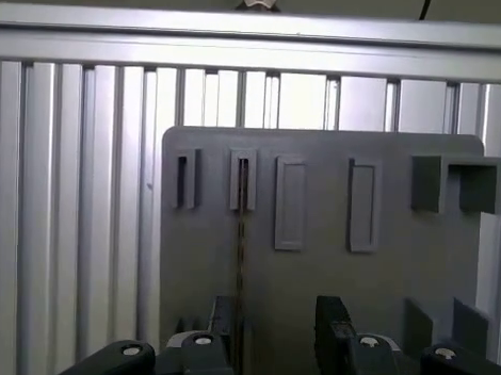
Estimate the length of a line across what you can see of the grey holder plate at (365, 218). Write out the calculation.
Actual span ≈ 20.4 cm
Opposite edges: (161, 271), (475, 280)
Span in the image = √((475 − 161)² + (280 − 271)²) = 314 px
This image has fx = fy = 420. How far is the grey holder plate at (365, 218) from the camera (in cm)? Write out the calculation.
Distance = focal length × actual span ÷ span in the image = 420 × 20.4 ÷ 314 = 27.3 cm
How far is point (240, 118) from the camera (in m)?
0.273
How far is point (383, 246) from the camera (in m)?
0.270
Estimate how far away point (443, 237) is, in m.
0.271
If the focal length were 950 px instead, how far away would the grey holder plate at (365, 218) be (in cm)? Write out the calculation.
Distance = focal length × actual span ÷ span in the image = 950 × 20.4 ÷ 314 = 61.7 cm
